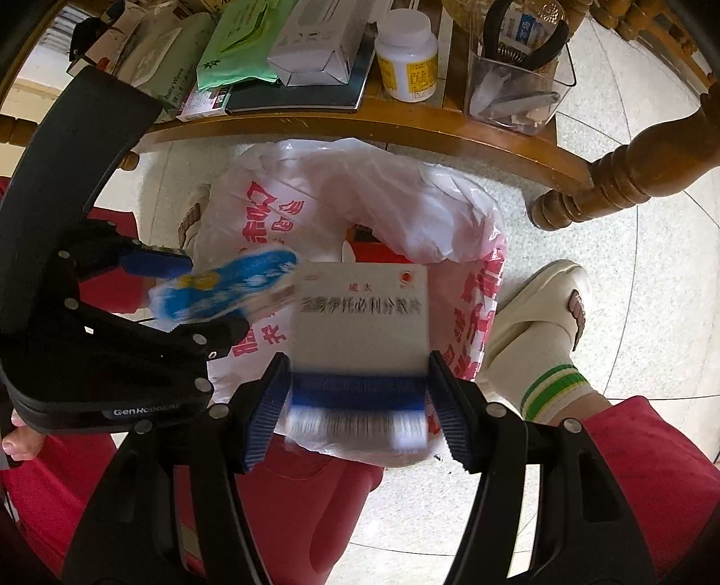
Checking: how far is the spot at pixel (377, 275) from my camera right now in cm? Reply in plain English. The camera's distance to the spot at pixel (377, 275) comes out to 11.3cm.
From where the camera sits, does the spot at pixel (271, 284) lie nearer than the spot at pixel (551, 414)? yep
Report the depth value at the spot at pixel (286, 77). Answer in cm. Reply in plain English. From where the picture was taken, the spot at pixel (286, 77) is about 19.3cm away.
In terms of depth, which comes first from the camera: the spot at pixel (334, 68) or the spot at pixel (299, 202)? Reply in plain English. In this photo, of the spot at pixel (334, 68) and the spot at pixel (299, 202), the one closer to the camera is the spot at pixel (334, 68).
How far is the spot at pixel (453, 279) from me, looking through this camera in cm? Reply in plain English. From where the picture was taken, the spot at pixel (453, 279) is about 23.6cm away.
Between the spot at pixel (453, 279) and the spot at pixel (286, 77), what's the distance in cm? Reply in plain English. The 3D distance between the spot at pixel (453, 279) and the spot at pixel (286, 77) comes to 24.3cm.
